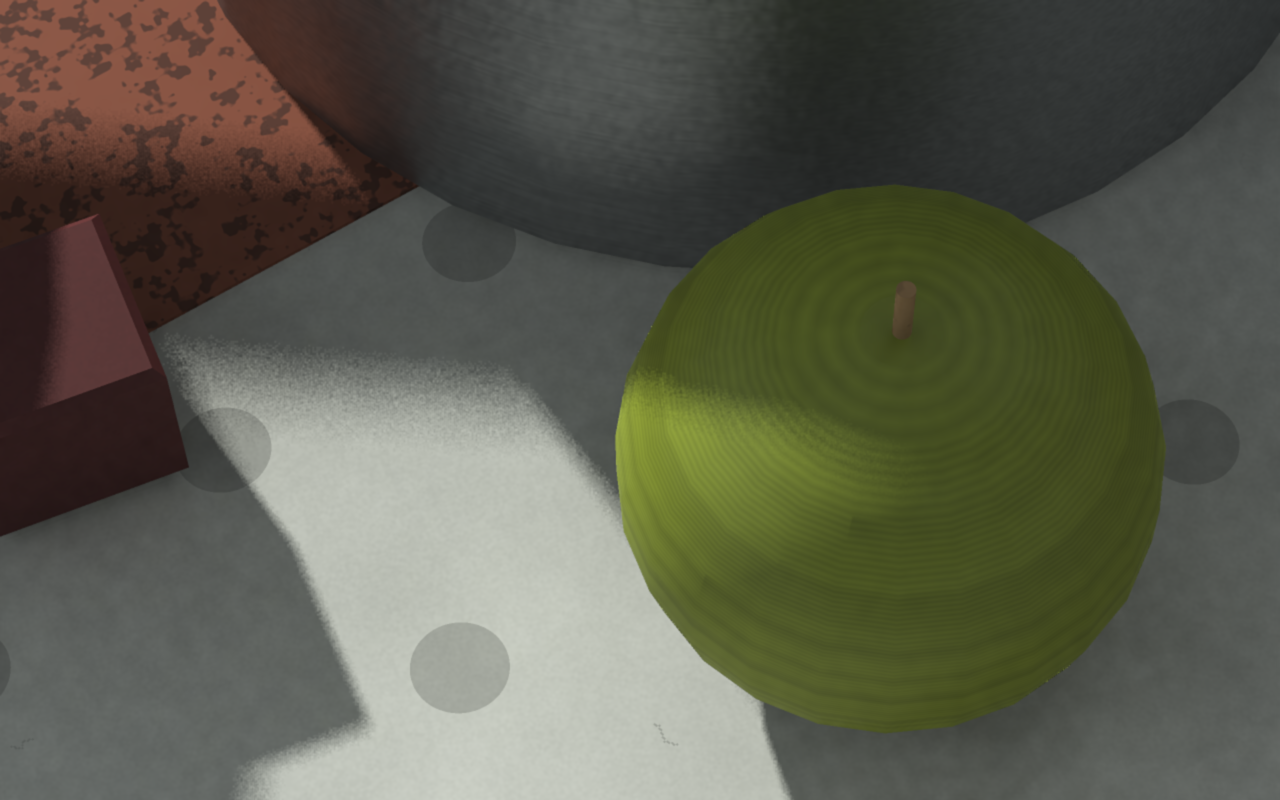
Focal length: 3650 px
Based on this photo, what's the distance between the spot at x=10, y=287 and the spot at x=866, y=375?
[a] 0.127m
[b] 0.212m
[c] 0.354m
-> [a] 0.127m
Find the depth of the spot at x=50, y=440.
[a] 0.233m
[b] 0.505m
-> [b] 0.505m
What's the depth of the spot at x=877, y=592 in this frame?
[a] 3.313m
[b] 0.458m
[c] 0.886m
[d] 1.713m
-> [b] 0.458m
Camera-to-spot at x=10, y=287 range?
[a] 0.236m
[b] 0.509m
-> [b] 0.509m
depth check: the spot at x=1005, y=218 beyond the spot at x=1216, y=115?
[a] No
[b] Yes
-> [a] No
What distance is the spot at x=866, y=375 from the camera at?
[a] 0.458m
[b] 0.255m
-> [a] 0.458m
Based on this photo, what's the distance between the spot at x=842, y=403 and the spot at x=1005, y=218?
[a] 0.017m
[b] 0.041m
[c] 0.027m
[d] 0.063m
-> [b] 0.041m
